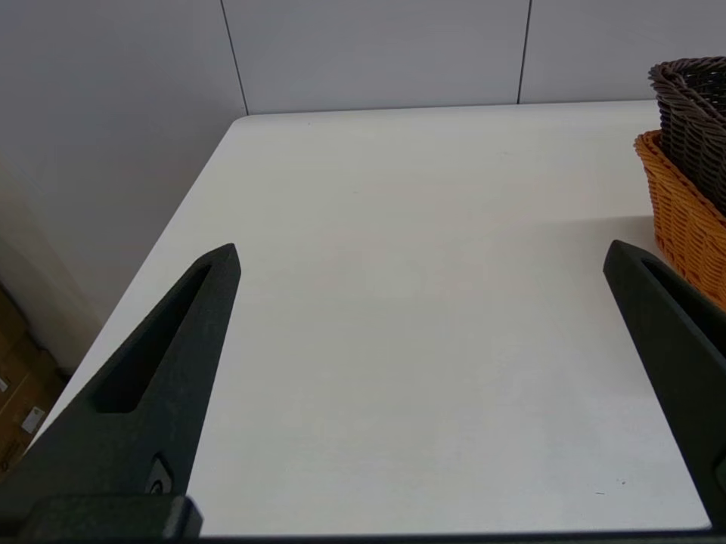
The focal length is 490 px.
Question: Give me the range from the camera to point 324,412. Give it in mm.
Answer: Roughly 328 mm from the viewpoint.

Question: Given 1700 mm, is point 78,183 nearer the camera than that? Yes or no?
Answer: yes

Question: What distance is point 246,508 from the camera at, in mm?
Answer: I'd say 281 mm.

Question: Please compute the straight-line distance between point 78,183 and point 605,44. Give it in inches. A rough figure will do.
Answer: They're about 33 in apart.

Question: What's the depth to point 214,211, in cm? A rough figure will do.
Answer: I'd say 53 cm.

